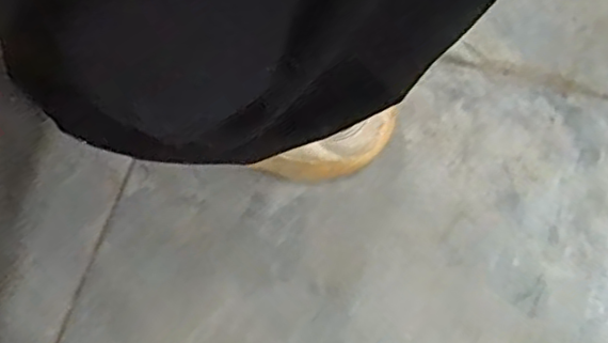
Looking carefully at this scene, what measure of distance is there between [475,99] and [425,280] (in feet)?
0.430

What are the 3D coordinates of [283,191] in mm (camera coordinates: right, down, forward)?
(-13, 13, 469)

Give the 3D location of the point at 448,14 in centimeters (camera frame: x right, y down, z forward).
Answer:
(3.7, -4.0, 18.3)

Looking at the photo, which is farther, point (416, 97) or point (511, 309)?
point (416, 97)

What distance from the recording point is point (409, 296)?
44.1cm

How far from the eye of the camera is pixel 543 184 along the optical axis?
1.526 ft

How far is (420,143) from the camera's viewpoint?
473mm

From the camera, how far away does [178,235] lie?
18.32 inches

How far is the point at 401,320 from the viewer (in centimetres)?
43.7

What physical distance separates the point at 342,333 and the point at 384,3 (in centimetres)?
28.2

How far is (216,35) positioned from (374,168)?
0.726 ft

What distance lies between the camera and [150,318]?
44.9cm

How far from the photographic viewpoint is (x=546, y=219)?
0.455 m

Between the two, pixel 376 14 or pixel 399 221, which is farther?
pixel 399 221

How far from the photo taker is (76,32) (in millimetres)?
317

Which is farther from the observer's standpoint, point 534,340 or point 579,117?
point 579,117

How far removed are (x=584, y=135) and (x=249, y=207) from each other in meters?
0.231

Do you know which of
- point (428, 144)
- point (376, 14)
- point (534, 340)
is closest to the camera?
point (376, 14)

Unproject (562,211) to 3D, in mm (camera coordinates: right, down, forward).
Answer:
(168, 26, 455)

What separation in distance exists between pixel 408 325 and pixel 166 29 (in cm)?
24.3

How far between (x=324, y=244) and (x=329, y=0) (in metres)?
0.262

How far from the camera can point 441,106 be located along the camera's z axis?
0.484m

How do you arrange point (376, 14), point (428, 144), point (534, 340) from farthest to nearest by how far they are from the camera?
point (428, 144) > point (534, 340) > point (376, 14)
